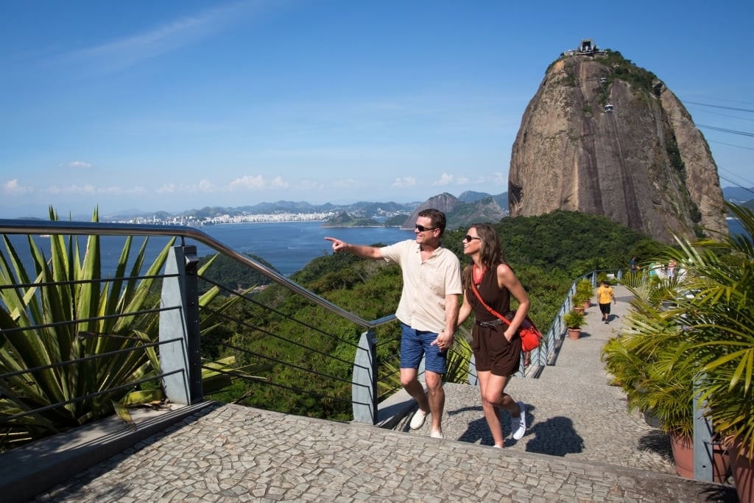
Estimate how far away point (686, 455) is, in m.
3.371
